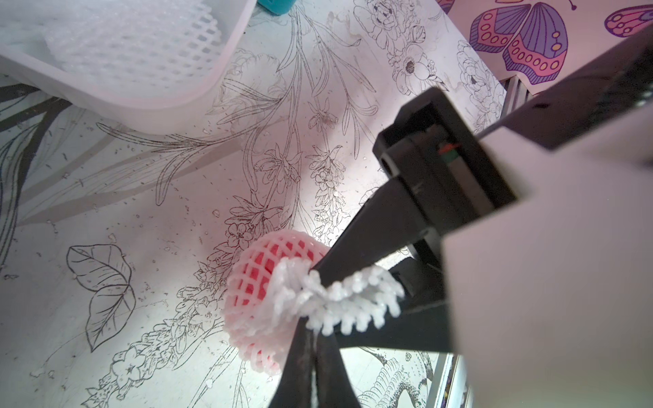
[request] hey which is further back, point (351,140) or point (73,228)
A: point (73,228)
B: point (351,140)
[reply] B
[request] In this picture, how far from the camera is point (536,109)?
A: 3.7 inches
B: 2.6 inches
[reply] A
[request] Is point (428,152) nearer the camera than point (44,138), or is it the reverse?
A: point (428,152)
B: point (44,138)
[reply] A
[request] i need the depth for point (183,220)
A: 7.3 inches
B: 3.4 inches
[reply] A
